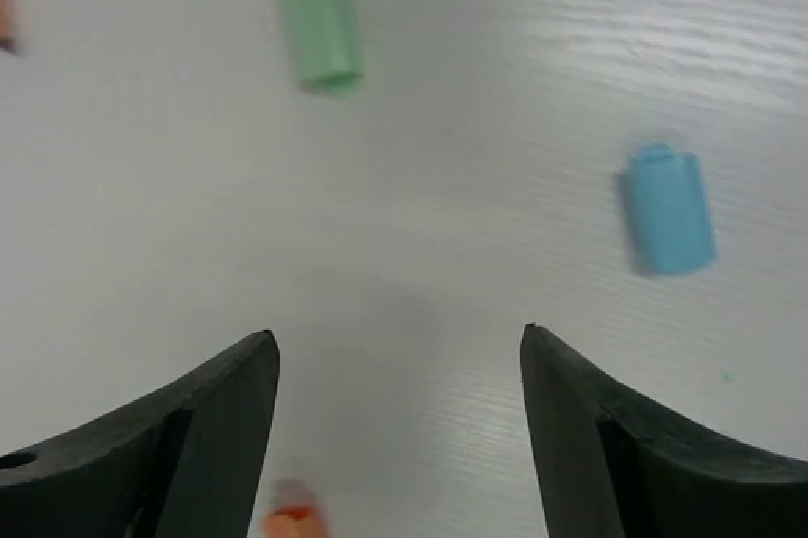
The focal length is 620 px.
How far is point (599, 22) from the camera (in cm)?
22.5
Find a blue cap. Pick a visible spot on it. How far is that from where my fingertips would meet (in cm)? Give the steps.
Where the fingertips would meet: pixel (398, 342), depth ≈ 14.9 cm
Blue cap: pixel (668, 208), depth ≈ 21.5 cm
Forward = object depth − fingertip depth = 21.5 − 14.9 = 6.6 cm
Right of the fingertips ≈ 9.2 cm
Down from the fingertips ≈ -3.8 cm
Total distance = √(forward² + right² + down²) = √(6.6² + 9.2² + (-3.8)²) = 11.9 cm
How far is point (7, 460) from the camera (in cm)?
7.7
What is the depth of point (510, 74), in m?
0.23
